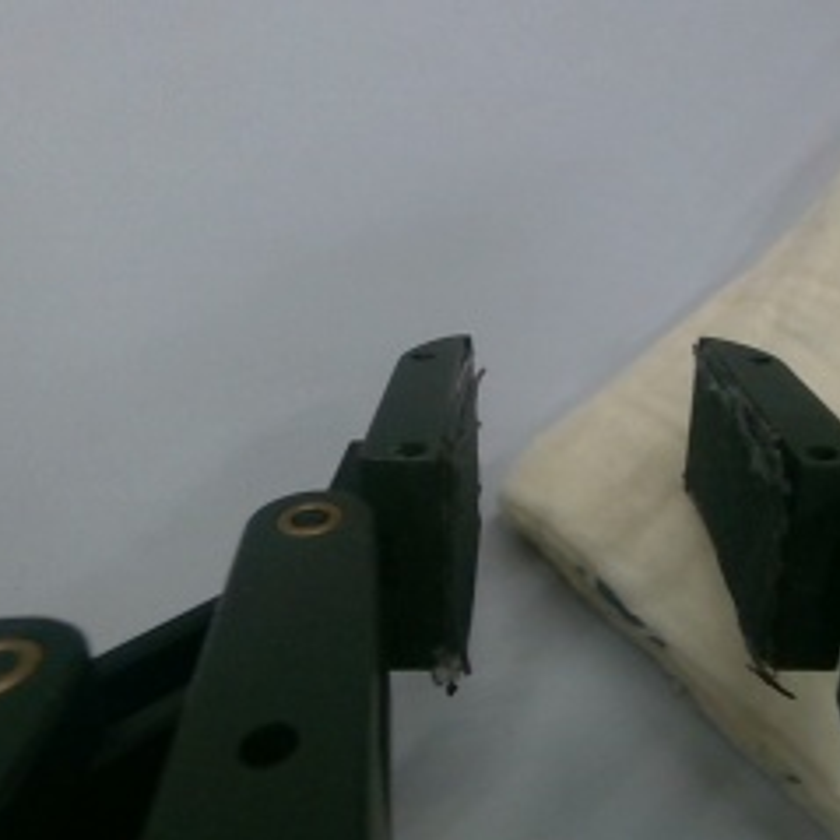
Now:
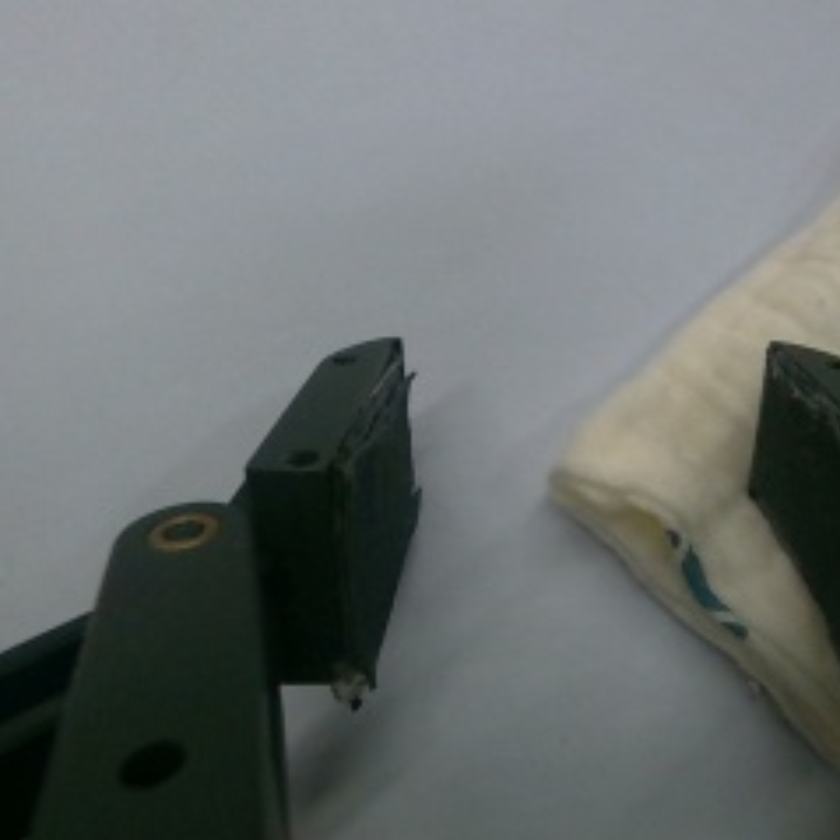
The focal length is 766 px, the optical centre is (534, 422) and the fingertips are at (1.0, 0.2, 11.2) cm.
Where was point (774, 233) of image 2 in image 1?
[717, 277]
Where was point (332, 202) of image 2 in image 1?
[334, 233]
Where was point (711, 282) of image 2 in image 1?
[660, 322]
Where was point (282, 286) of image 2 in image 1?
[292, 312]
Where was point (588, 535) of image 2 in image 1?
[532, 550]
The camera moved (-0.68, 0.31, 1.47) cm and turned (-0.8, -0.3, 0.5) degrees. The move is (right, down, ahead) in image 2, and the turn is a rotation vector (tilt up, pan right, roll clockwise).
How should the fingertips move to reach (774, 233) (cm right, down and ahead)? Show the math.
Match in image 1: (717, 277)
Lens distortion: small
With the camera's turn undone = (717, 277) rotated by (0.8, 0.3, -0.5) degrees = (720, 264)
Shift in x = 720 - 774 = -54 px
Pixels from centre = 720 - 534 = 186 px
Depth = (focal length × move right - pixels from centre × move ahead) / shift = (766 × (-0.68) - 186 × 1.47) / (-54) = (-520.88 - 273.42) / (-54) = -794.3 / (-54) = 14.7 cm
Right of the camera = (x - centre x) × depth / focal length = (774 - 534) × 14.7 / 766 = 4.6 cm
Down from the camera = (y - centre y) × depth / focal length = (233 - 422) × 14.7 / 766 = -3.6 cm
From the fingertips = (right, down, depth) - fingertips = (4.6, -3.6, 14.7) - (1.0, 0.2, 11.2) = (3.6, -3.8, 3.5) cm
If I closed now, would that point be between the fingertips? no
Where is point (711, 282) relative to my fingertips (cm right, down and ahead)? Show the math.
Match in image 1: (660, 322)
Lens distortion: small
With the camera's turn undone = (660, 322) rotated by (0.8, 0.3, -0.5) degrees = (663, 310)
Shift in x = 663 - 711 = -48 px
Pixels from centre = 663 - 534 = 129 px
Depth = (focal length × move right - pixels from centre × move ahead) / shift = (766 × (-0.68) - 129 × 1.47) / (-48) = (-520.88 - 189.63) / (-48) = -710.51 / (-48) = 14.8 cm
Right of the camera = (x - centre x) × depth / focal length = (711 - 534) × 14.8 / 766 = 3.4 cm
Down from the camera = (y - centre y) × depth / focal length = (282 - 422) × 14.8 / 766 = -2.7 cm
From the fingertips = (right, down, depth) - fingertips = (3.4, -2.7, 14.8) - (1.0, 0.2, 11.2) = (2.4, -2.9, 3.6) cm
If I closed now, would that point be between the fingertips? no
